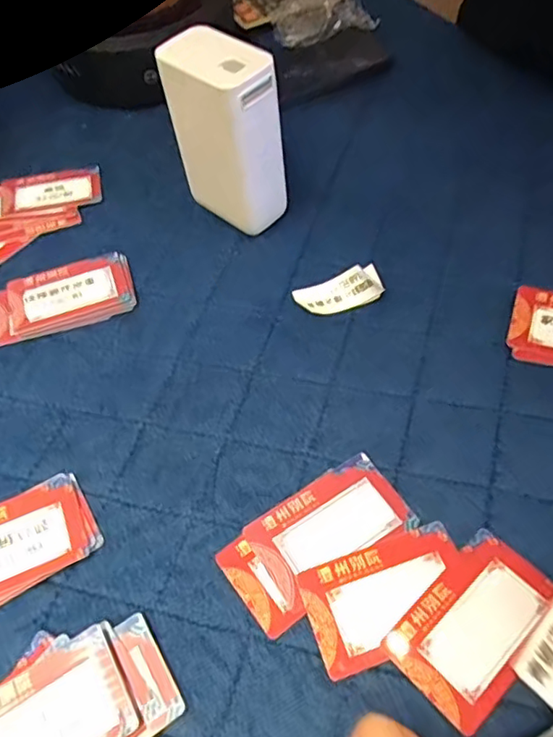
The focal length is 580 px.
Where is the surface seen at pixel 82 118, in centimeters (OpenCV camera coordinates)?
(-19.3, -24.9, 57.5)

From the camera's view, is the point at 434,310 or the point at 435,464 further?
the point at 434,310

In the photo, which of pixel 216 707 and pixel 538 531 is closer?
pixel 216 707

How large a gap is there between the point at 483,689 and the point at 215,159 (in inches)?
14.24

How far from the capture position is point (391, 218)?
464 mm

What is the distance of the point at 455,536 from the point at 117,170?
0.424 meters

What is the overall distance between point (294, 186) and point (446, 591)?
0.342 m

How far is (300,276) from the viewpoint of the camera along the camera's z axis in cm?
43.2

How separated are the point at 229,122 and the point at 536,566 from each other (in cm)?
31.9

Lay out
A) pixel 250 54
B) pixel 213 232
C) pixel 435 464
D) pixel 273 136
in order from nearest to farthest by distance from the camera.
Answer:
pixel 435 464 → pixel 250 54 → pixel 273 136 → pixel 213 232

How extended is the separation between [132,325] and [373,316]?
0.568 feet

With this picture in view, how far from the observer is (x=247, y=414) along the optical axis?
0.370 metres

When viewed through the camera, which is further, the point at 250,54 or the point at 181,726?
the point at 250,54

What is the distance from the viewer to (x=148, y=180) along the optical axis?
515mm

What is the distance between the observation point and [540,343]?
376 mm

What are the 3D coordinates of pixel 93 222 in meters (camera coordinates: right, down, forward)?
(-0.156, -0.124, 0.489)

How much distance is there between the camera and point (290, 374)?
1.262 feet

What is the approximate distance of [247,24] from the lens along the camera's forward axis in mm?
632

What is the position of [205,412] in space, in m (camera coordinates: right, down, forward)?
(-0.046, 0.028, 0.373)

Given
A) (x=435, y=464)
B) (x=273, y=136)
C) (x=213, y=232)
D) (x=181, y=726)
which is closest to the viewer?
(x=181, y=726)

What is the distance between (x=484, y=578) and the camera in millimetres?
297

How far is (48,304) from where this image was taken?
1.385 feet

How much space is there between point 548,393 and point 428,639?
16.7 cm
